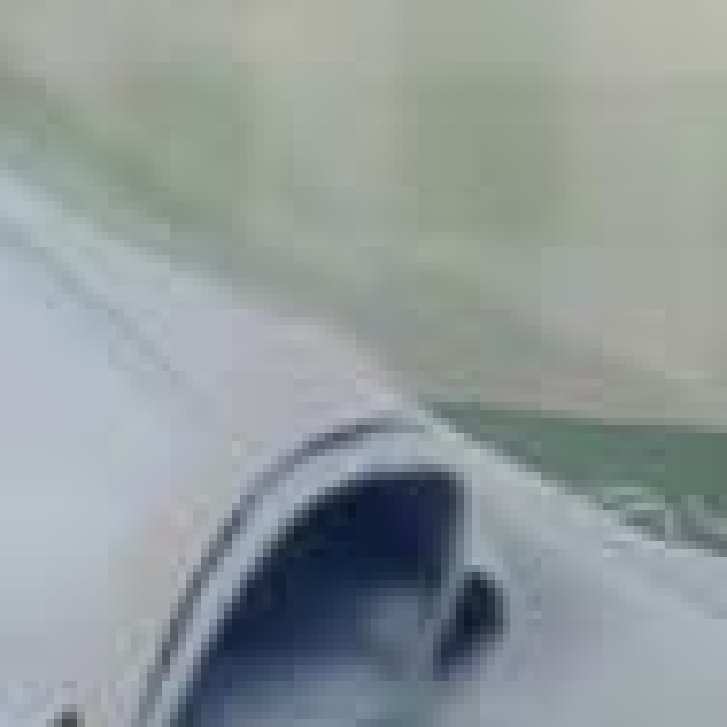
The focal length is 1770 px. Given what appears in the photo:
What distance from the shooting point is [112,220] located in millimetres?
468

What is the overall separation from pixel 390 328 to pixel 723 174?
0.085m

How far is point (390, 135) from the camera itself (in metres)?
0.443

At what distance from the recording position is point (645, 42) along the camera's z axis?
1.388ft

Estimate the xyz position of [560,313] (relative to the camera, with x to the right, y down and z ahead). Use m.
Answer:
(0.045, -0.012, 0.425)

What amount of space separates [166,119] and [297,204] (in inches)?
1.76

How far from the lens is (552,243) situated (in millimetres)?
427

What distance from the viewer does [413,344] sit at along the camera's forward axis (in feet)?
1.434

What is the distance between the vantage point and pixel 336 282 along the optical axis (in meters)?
0.445

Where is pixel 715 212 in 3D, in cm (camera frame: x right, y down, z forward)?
(7.8, -3.4, 41.5)

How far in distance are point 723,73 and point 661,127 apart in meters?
0.018

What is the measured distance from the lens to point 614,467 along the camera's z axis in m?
0.418

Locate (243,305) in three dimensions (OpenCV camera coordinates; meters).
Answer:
(-0.030, -0.015, 0.452)

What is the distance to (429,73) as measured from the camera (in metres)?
0.441

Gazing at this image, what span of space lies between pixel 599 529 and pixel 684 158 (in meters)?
0.087

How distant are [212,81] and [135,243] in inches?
1.84

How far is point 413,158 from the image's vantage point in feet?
1.445

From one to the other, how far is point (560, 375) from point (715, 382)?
35 millimetres
